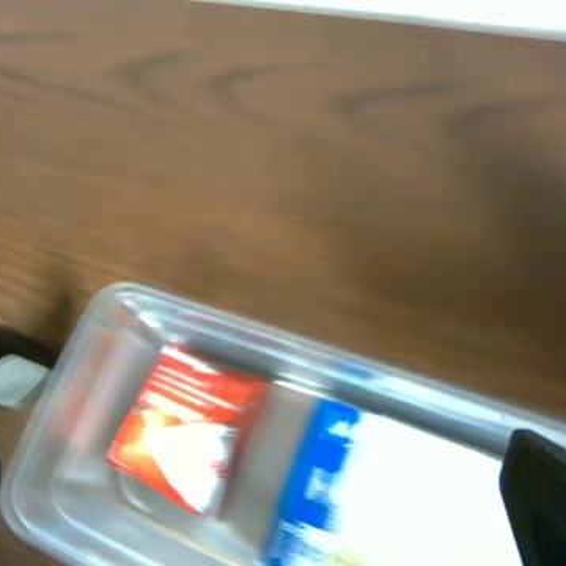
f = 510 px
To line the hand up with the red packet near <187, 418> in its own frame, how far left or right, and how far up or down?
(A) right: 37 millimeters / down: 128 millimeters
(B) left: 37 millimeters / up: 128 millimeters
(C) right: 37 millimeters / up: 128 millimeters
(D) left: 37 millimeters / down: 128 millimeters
(D) left: 37 millimeters / down: 128 millimeters
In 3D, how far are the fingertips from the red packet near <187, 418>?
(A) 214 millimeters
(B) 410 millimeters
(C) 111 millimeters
(A) 214 millimeters
